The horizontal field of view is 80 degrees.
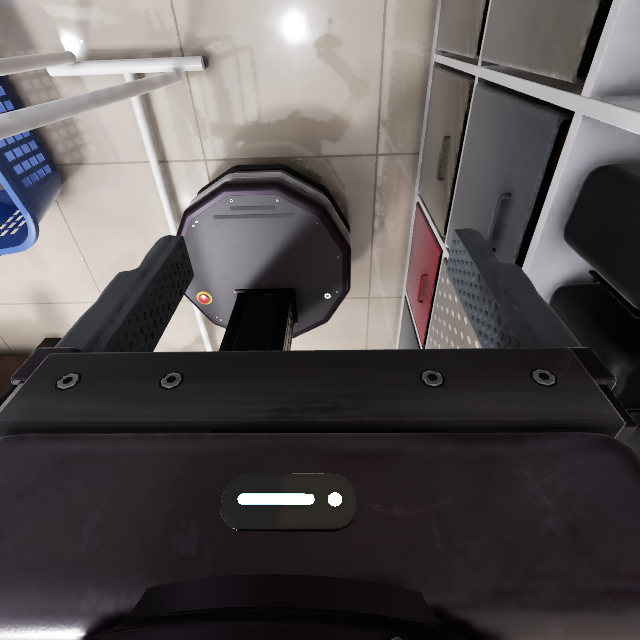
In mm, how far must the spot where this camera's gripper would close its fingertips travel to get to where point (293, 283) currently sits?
950

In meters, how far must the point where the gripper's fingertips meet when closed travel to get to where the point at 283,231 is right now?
0.874

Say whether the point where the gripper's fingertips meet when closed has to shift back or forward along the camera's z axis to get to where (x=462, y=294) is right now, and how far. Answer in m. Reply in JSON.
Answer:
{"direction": "back", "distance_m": 0.020}

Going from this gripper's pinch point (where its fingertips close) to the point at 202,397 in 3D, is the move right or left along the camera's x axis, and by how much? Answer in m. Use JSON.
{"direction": "left", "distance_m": 0.021}

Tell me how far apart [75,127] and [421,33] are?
0.991 m

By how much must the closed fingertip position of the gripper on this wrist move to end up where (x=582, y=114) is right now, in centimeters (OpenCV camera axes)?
(27.7, -18.7, 23.5)

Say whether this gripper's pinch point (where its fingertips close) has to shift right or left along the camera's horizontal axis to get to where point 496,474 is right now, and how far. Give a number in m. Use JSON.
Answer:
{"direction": "right", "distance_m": 0.027}

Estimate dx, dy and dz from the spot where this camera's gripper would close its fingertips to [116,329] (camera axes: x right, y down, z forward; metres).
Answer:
(-0.058, 0.031, -0.053)

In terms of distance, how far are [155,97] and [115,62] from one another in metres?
0.115

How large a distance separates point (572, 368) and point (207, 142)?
123.2 centimetres

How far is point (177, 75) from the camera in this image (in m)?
0.948

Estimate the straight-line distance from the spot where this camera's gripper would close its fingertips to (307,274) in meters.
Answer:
0.930

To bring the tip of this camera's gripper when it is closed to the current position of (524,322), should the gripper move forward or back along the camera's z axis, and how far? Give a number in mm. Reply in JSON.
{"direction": "back", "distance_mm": 58}

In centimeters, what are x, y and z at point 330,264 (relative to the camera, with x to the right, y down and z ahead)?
(3.0, -15.7, 106.4)

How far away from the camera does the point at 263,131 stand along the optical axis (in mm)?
1093

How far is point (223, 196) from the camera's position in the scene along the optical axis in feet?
3.120

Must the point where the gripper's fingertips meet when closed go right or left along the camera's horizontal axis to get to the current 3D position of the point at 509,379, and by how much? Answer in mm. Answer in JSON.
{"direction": "right", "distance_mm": 37}

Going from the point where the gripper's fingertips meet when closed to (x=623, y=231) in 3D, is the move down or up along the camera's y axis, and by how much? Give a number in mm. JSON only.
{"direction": "up", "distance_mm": 57}

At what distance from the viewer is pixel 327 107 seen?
41.42 inches

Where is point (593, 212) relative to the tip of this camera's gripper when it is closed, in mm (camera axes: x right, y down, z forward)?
(295, -87, 245)
